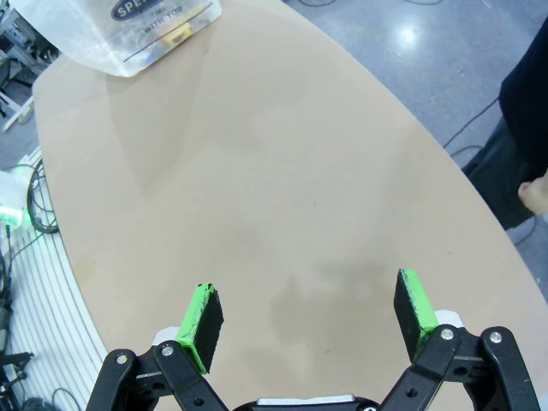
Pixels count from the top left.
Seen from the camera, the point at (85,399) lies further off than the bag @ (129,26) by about 0.089 metres.
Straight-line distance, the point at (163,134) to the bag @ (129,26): 0.217 metres.
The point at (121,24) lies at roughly 0.425 metres from the camera.
